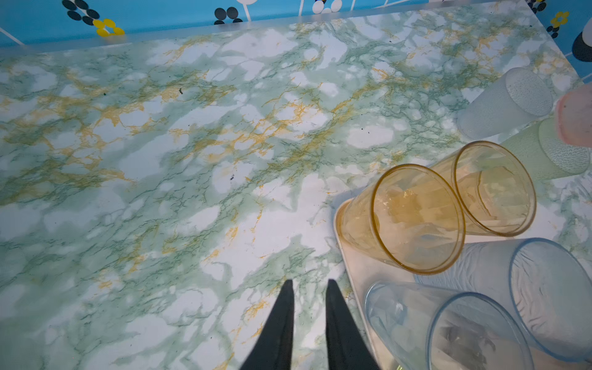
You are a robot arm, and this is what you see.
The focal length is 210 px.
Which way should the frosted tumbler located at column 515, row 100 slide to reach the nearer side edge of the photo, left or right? Right.
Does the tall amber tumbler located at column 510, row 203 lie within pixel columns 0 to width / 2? No.
